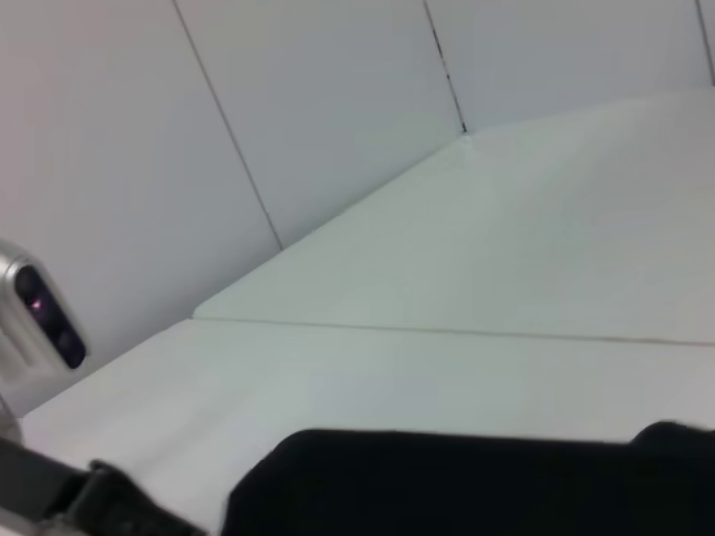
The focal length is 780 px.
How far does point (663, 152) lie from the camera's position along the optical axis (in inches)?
32.77

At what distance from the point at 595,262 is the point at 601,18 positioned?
1.720ft

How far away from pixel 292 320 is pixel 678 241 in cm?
36.7

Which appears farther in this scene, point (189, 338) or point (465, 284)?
point (189, 338)

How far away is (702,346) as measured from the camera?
469 mm

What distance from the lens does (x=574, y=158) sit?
3.063ft

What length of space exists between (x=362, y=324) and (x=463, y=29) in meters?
0.65

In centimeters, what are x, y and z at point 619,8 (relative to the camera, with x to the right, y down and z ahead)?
(33.4, -33.1, 101.2)

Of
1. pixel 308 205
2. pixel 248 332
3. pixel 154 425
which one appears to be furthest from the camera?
pixel 308 205

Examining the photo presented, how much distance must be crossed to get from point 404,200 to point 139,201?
343 millimetres

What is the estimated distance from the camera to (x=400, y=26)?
47.02 inches

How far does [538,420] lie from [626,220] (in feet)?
0.98

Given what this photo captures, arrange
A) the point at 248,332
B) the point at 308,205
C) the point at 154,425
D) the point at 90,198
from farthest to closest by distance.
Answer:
1. the point at 308,205
2. the point at 90,198
3. the point at 248,332
4. the point at 154,425

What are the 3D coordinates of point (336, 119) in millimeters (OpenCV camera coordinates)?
(-31, -213, 1131)

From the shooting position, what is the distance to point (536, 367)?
519 mm

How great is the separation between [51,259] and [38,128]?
147 millimetres

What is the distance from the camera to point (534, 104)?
1165 mm

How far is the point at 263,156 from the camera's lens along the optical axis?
106.1 centimetres

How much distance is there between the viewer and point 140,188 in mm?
961

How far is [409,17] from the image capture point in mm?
1204

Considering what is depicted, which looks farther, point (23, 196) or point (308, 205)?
point (308, 205)

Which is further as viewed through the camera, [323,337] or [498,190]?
[498,190]

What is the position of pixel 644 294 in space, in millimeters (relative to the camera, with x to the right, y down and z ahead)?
(202, 19, 556)
